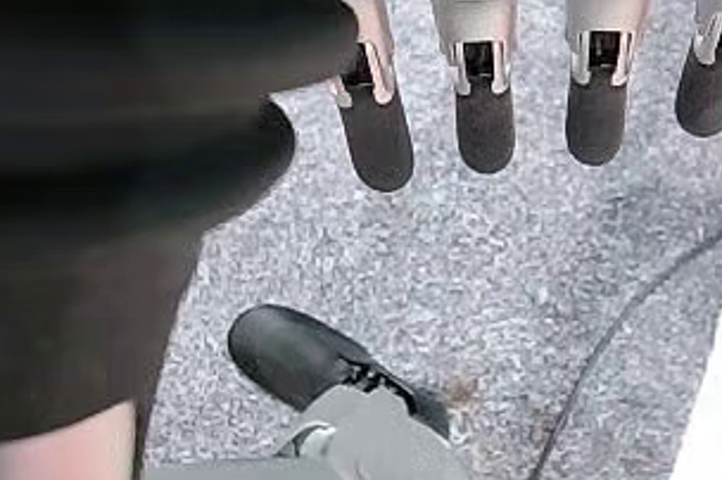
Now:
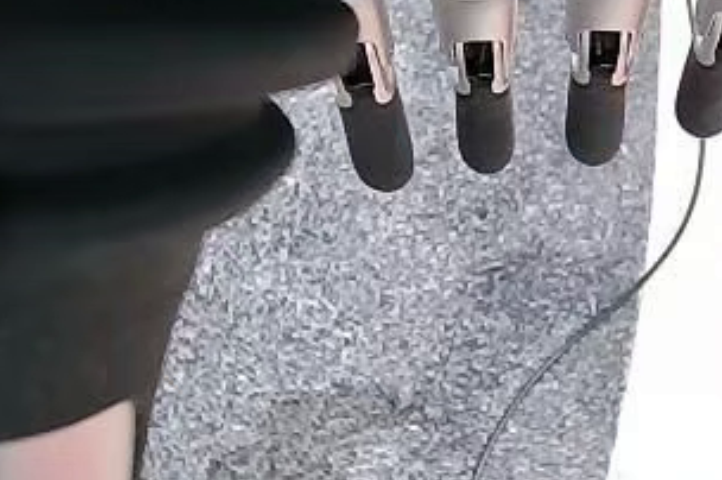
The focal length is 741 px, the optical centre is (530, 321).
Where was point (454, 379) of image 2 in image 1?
[582, 285]
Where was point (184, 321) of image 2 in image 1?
[382, 224]
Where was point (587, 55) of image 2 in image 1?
on the gripper
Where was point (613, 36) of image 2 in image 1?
on the gripper
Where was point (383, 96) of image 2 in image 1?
on the gripper
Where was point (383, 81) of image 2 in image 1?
on the gripper
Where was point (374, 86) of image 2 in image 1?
on the gripper
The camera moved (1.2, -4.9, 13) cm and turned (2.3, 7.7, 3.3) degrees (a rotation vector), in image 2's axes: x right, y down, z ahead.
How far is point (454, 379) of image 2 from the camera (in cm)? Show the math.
Same point in image 1: (582, 285)
Lens distortion: small
Without the rotation = (582, 285) rotated by (-2.3, -7.7, -3.3) degrees = (481, 315)
Disparity in y = 315 - 379 = -64 px
Pixels from centre = 315 - 321 = -6 px
Depth = (focal length * move down - pixels from centre * move ahead) / disparity = (741 * (-4.9) - (-6) * 13) / (-64) = (-3630.9 - (-78)) / (-64) = -3552.9 / (-64) = 55.5 cm
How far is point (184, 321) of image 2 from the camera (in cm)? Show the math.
Same point in image 1: (382, 224)
Lens distortion: small
Without the rotation = (382, 224) rotated by (-2.3, -7.7, -3.3) degrees = (271, 263)
Disparity in x = 271 - 184 = 87 px
Pixels from centre = 271 - 530 = -259 px
Depth = (focal length * move right - pixels from centre * move ahead) / disparity = (741 * 1.2 - (-259) * 13) / 87 = (889.2 - (-3367)) / 87 = 4256.2 / 87 = 48.9 cm
